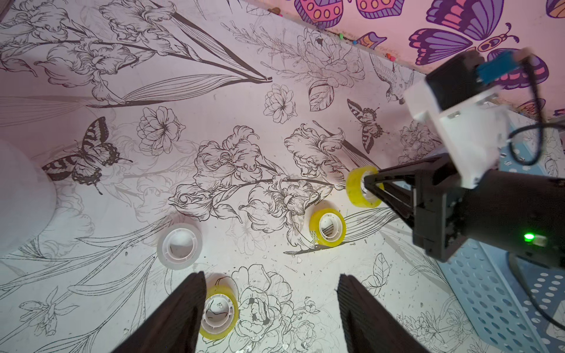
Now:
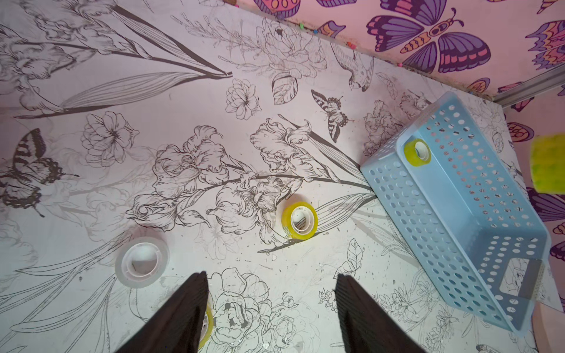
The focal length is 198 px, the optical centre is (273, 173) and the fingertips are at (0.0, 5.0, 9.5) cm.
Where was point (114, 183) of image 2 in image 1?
[160, 171]
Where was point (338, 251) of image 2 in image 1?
[364, 264]
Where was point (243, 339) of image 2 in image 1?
[264, 336]
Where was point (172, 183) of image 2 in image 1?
[210, 176]
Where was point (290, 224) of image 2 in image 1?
[318, 229]
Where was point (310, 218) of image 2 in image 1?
[338, 226]
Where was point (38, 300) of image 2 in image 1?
[91, 267]
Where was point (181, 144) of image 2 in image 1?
[221, 141]
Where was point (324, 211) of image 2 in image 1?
[352, 221]
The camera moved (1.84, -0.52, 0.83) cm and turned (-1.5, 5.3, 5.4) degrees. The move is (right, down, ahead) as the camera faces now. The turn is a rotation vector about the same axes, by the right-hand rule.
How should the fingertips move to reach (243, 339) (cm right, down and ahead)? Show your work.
Same point in image 1: (264, 336)
Lens distortion: small, but non-square pixels can throw off triangulation
Depth: about 22.9 cm
Right of the camera: about -3.4 cm
Down from the camera: about 18.0 cm
From the fingertips = (right, down, depth) - fingertips = (-3.4, 18.0, 22.9) - (0.0, 5.0, 9.5) = (-3.4, 13.0, 13.4) cm
Is that point where the fingertips would close? no
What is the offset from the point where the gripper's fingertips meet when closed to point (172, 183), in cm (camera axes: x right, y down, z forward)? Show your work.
Same point in image 1: (210, 176)
Lens distortion: small
Without the rotation = (210, 176) rotated by (1.5, -5.3, -5.4) degrees = (190, 178)
Disparity in x = 190 - 172 = 18 px
Pixels from centre = 190 - 273 = -83 px
Depth = (focal length * move right - pixels from centre * move ahead) / disparity = (198 * 1.84 - (-83) * 0.83) / 18 = (364.32 - (-68.89)) / 18 = 433.21 / 18 = 24.1 cm
Right of the camera = (x - centre x) * depth / focal length = (172 - 273) * 24.1 / 198 = -12.3 cm
Down from the camera = (y - centre y) * depth / focal length = (183 - 173) * 24.1 / 198 = 1.2 cm
From the fingertips = (right, down, depth) - fingertips = (-12.3, 1.2, 24.1) - (0.0, 5.0, 9.5) = (-12.3, -3.8, 14.6) cm
Is that point where the fingertips would close? no
